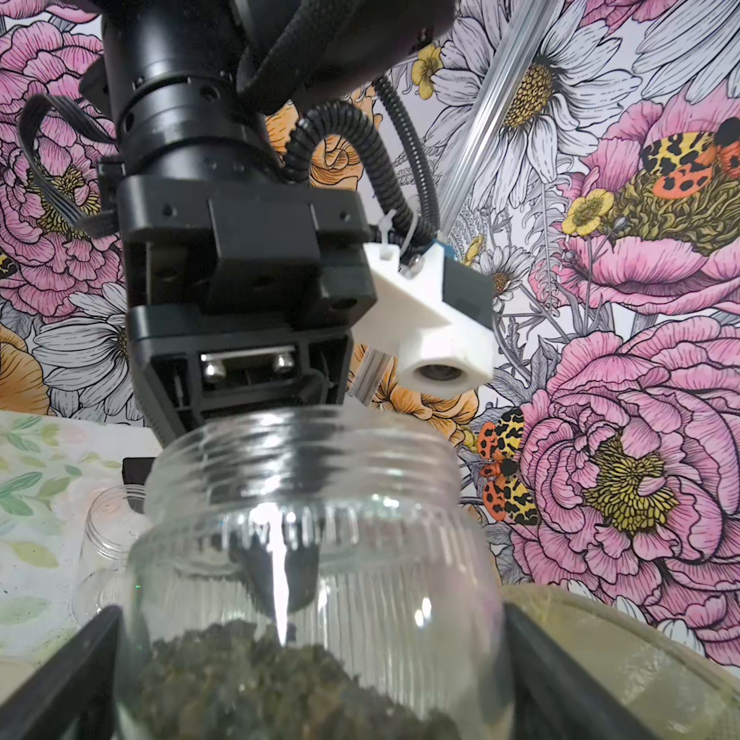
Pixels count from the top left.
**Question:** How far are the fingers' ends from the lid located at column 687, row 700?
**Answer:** around 0.326 m

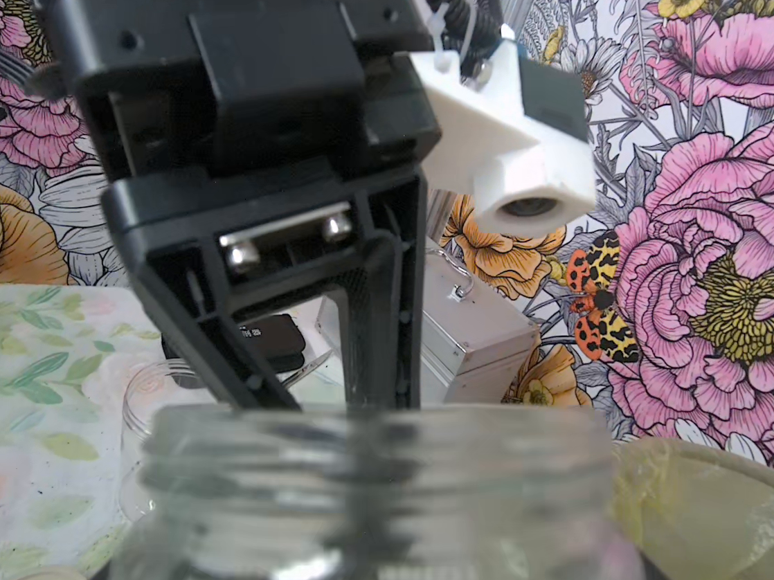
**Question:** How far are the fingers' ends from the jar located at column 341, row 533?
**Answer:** around 0.039 m

